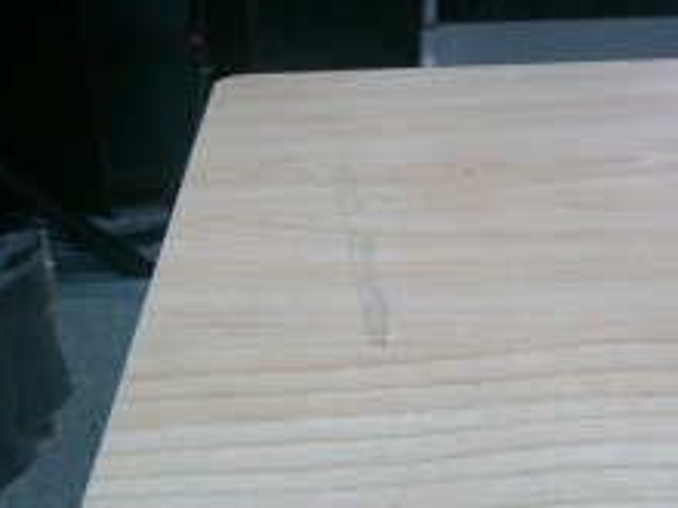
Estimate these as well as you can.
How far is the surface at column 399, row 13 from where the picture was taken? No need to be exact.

roughly 130 cm

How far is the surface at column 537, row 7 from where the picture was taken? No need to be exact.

roughly 135 cm

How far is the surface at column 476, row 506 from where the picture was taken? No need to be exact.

roughly 16 cm

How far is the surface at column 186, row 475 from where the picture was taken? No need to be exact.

roughly 17 cm

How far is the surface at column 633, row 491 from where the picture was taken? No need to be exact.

roughly 17 cm

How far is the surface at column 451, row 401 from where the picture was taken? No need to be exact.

roughly 19 cm

